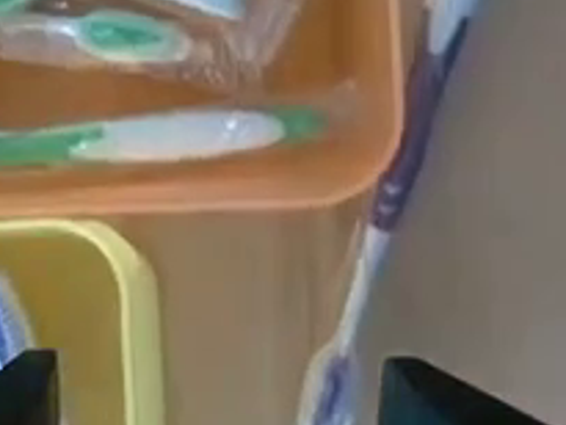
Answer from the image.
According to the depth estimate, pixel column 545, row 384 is 26.1 cm from the camera.
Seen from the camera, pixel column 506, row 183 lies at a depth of 26.0 cm.
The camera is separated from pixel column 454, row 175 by 26.1 cm.
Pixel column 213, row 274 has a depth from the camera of 26.5 cm.
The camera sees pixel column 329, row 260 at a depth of 26.2 cm.
